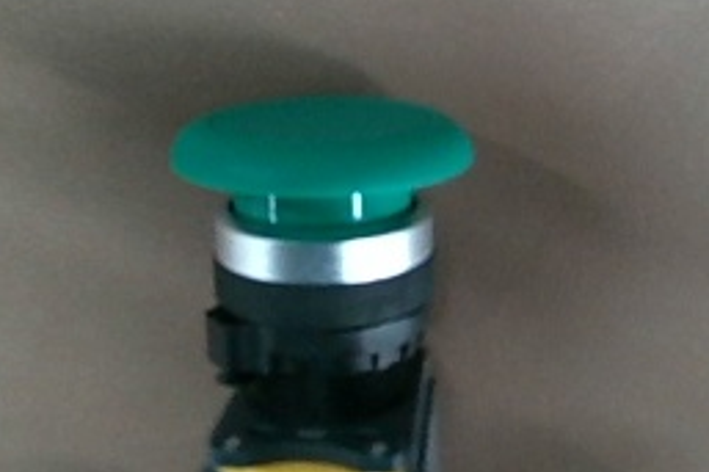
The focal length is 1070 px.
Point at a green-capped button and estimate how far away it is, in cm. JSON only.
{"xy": [299, 164], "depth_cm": 12.6}
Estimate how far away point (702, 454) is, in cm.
16.8
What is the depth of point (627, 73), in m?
0.154
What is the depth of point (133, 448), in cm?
17.5
